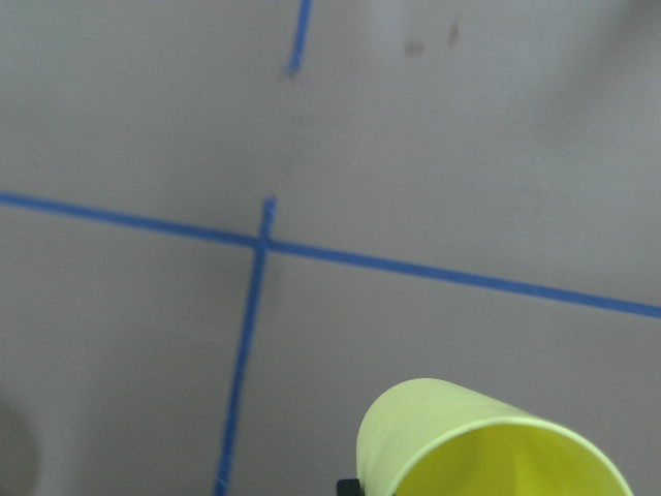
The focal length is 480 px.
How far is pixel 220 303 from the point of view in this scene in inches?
14.93

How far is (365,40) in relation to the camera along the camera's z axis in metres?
0.434

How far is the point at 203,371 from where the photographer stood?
368mm

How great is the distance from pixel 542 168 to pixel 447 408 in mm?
322

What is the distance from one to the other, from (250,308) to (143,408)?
0.108 metres

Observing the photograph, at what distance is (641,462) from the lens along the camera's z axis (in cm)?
37.9

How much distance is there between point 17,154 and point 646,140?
21.43 inches

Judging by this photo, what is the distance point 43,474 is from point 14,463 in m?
0.023

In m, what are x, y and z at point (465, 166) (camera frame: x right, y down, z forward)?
(0.116, -0.073, 0.417)

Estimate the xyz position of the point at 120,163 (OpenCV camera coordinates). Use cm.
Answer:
(-17.3, -7.2, 39.5)

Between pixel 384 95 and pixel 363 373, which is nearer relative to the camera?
pixel 363 373

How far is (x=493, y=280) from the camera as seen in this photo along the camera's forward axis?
15.68 inches

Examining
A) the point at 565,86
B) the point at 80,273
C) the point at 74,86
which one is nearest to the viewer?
the point at 80,273

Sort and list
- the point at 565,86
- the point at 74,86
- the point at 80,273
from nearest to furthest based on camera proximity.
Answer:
the point at 80,273, the point at 74,86, the point at 565,86

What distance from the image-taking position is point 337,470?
1.184 feet

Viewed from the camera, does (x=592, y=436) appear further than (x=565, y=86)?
No

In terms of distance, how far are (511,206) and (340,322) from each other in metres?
0.179

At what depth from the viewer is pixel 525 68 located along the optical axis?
1.442ft

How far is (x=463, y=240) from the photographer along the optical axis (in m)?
0.403

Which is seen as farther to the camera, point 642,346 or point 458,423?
point 642,346

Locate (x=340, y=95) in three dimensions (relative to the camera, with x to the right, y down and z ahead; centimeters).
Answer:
(0.8, -13.6, 42.1)

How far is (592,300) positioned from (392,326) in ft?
0.560

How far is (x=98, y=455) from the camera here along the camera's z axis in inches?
13.83
